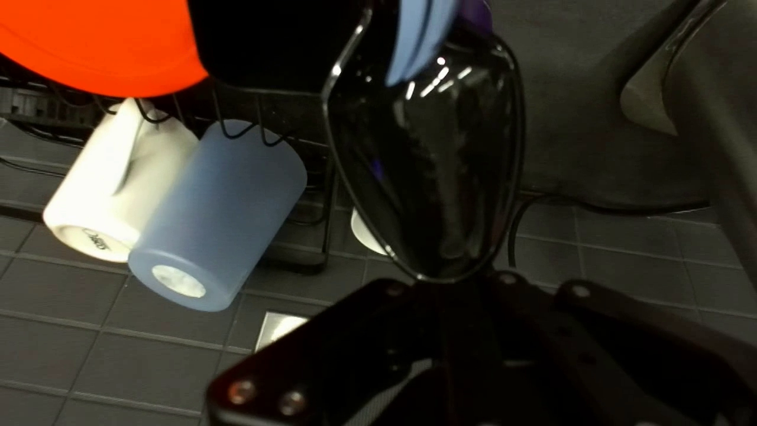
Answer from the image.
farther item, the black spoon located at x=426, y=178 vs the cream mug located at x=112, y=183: The cream mug.
